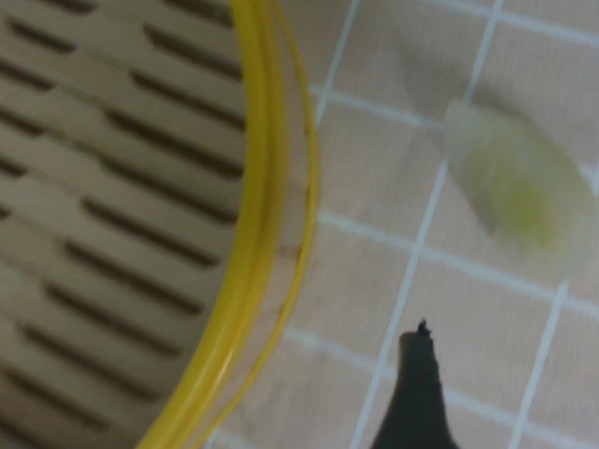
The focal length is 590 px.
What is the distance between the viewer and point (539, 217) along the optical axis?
0.192 m

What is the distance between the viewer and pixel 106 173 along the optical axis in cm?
19.4

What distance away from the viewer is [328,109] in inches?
8.26

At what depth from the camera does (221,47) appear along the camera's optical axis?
0.615 ft

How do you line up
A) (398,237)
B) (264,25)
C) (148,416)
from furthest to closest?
(398,237) → (148,416) → (264,25)

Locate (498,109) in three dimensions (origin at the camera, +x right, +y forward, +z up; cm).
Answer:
(6.7, 19.8, 3.9)

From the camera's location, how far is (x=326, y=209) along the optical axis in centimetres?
20.6

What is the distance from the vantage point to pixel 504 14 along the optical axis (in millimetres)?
201

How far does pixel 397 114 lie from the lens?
0.673 ft

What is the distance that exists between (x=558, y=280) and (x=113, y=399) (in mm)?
145

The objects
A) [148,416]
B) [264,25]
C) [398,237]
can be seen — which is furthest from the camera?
[398,237]

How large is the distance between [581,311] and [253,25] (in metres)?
0.134

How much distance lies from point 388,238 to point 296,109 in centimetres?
5.4

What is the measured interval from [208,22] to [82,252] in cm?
8.3

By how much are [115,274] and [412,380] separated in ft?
0.402

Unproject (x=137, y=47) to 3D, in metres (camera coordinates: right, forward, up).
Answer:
(-0.052, 0.194, 0.057)

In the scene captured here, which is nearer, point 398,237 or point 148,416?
point 148,416

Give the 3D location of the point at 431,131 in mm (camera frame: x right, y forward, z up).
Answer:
(45, 202, 32)

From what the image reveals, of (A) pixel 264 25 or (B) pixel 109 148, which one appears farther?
(B) pixel 109 148

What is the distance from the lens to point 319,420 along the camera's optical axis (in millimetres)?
199

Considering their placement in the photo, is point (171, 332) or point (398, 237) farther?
point (398, 237)

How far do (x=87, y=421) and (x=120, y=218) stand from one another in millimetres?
63

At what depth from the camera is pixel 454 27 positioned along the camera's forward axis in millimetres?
204
